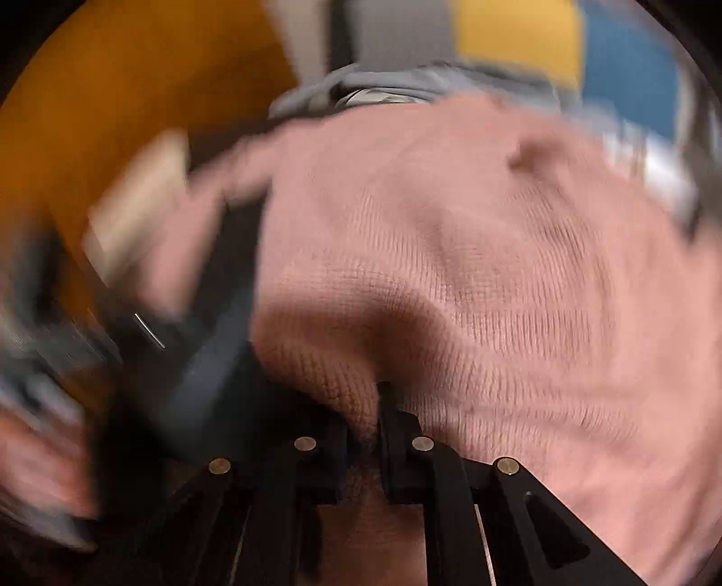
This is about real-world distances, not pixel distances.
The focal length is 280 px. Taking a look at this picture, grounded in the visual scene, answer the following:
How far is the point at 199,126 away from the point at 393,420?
4.060ft

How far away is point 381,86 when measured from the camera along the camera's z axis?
0.62m

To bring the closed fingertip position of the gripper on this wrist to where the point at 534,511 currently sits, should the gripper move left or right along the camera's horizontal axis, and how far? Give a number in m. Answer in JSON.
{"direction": "right", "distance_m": 0.043}

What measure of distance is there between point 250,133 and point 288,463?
609 mm

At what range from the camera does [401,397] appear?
4.02 inches

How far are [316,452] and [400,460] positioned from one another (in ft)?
0.08

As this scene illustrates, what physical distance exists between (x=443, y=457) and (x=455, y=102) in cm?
42.2

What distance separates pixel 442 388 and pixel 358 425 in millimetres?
33

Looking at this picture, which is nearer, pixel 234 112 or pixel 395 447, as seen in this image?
pixel 395 447

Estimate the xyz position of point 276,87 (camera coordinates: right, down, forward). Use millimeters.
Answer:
(-419, -1131, 994)

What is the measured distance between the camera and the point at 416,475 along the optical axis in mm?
66

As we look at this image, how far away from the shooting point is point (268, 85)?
0.95 meters

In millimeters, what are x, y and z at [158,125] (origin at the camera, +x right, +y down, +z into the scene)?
(-734, -687, 626)

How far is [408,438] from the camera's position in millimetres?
77

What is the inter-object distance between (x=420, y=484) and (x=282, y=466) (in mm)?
37

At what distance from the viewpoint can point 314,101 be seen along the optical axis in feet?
2.09

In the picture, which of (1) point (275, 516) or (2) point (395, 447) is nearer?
(1) point (275, 516)

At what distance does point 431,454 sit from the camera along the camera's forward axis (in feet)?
0.23

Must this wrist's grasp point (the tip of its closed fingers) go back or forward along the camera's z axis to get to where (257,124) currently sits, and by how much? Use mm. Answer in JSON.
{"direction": "forward", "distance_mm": 360}

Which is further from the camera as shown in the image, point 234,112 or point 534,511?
point 234,112

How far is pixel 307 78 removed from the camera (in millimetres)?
1078

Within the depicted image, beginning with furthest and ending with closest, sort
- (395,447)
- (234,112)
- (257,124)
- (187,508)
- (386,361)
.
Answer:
(234,112), (257,124), (386,361), (395,447), (187,508)

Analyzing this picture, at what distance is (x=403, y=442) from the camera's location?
7.6 cm

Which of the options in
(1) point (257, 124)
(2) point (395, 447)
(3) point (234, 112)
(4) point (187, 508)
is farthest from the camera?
(3) point (234, 112)

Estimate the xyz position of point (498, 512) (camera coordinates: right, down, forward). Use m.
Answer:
(0.035, 0.050, 0.051)

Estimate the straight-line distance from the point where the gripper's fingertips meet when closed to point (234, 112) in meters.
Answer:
1.32

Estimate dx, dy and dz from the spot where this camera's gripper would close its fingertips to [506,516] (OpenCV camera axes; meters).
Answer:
(0.034, 0.012, -0.082)
